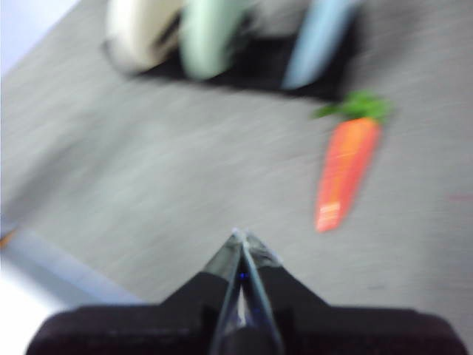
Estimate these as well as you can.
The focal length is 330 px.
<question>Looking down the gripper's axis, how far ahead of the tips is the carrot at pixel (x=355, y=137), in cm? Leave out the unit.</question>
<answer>25.7</answer>
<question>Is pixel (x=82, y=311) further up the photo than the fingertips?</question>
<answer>no</answer>
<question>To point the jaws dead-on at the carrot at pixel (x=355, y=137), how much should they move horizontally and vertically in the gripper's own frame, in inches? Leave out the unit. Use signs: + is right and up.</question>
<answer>(+5.1, -0.9)</answer>
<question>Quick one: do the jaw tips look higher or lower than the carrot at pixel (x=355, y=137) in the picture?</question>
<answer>lower</answer>
